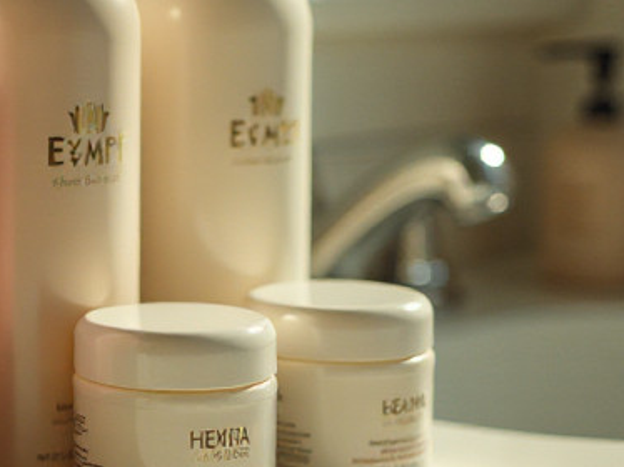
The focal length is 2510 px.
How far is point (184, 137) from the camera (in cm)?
83.0
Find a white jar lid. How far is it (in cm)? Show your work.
Pixel: (174, 347)
Edge pixels: (74, 346), (276, 349)
Span in pixels = sqrt((276 - 74)**2 + (349 - 346)**2) = 202 px
Real span ~ 6.1 cm
Distance = focal length * real span / span in pixels = 2510 * 6.1 / 202 = 75.8 cm
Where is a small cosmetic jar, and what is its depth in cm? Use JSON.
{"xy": [174, 421], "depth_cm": 75.0}
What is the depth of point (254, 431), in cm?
76.3
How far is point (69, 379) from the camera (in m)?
0.789
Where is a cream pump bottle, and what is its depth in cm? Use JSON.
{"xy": [40, 142], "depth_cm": 77.2}
